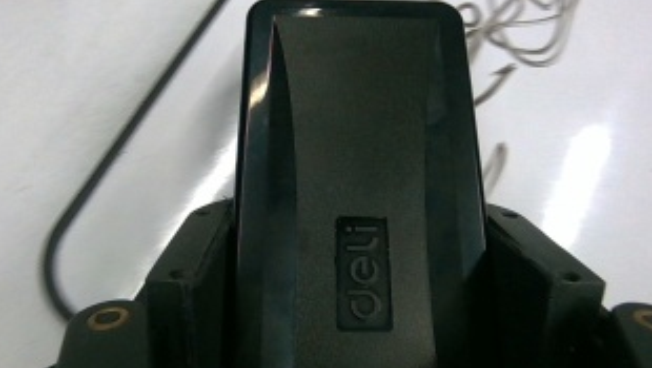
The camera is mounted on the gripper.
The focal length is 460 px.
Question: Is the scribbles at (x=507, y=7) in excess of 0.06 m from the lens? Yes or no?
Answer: yes

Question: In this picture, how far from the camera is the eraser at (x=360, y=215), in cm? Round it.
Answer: It's 8 cm away.

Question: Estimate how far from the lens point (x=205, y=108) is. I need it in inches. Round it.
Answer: It's about 5 in away.

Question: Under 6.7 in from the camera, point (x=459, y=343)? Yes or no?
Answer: yes

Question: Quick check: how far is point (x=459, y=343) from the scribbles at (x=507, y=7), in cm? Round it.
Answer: Roughly 11 cm in a straight line.

